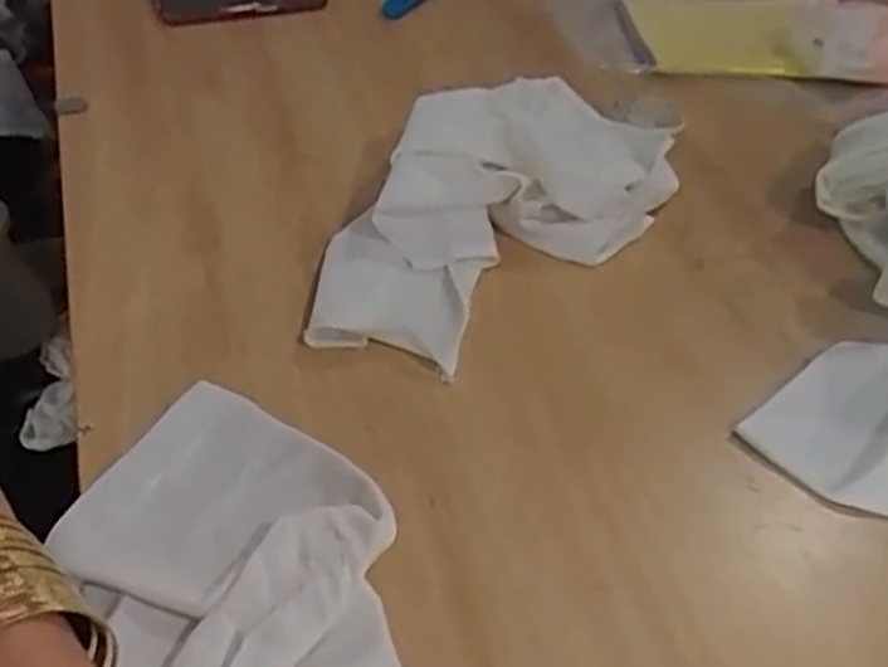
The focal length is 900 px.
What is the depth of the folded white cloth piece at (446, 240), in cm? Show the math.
Edge pixels: (305, 340), (671, 133)
Real size ≈ 30.2 cm
Size in the image = √((671 - 305)² + (340 - 133)²) = 420 px
Depth = focal length × real size / size in the image = 900 × 30.2 / 420 = 64.7 cm
